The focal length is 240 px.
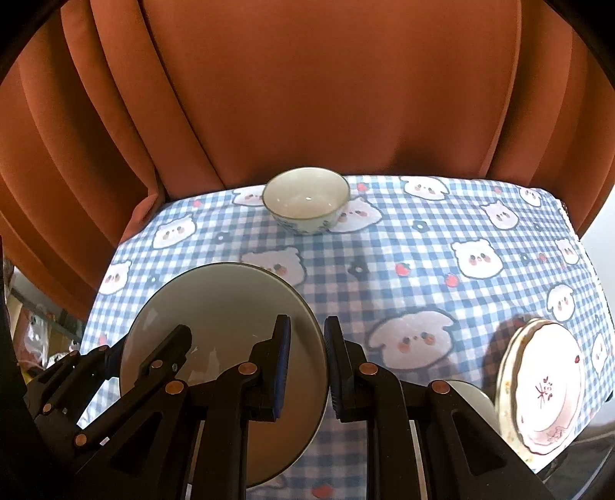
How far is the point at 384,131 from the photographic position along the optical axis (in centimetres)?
36.1

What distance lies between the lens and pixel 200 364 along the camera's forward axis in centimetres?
13.6

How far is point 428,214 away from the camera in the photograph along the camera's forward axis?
1.240 feet

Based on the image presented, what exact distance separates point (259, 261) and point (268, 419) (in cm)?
29.6

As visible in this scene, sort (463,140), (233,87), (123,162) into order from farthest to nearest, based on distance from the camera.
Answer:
(123,162) > (463,140) > (233,87)

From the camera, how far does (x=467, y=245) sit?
1.083 feet

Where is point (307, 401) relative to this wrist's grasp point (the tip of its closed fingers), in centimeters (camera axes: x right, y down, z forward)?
(0.0, 2.8, -3.3)

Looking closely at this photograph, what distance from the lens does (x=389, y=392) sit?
0.06m

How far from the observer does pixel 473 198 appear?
39.9 centimetres

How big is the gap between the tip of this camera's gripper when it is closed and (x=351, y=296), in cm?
18.2

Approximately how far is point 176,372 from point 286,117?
0.39 metres

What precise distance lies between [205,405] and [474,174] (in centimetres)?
59.8

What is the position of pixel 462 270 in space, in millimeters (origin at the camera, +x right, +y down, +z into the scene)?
(240, 11, 304)

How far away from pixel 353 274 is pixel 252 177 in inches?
11.47

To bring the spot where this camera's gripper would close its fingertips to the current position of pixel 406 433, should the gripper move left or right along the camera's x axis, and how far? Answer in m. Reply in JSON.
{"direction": "right", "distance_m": 0.026}

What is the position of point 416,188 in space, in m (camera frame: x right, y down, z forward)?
(0.221, -0.150, 0.419)

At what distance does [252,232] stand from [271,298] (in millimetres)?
283

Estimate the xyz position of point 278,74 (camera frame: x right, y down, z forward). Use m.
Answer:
(-0.041, -0.287, 0.272)

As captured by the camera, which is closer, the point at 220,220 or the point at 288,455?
the point at 288,455

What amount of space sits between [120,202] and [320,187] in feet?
1.60

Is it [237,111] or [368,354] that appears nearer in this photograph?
[368,354]

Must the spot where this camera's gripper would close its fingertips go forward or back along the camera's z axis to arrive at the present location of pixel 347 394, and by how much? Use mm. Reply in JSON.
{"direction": "back", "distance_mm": 61}

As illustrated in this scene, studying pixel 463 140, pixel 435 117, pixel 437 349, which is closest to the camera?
pixel 437 349

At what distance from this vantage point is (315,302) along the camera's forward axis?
0.992 feet

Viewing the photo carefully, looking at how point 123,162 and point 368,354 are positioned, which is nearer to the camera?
point 368,354

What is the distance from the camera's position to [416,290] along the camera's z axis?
295 mm

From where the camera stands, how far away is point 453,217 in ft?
1.21
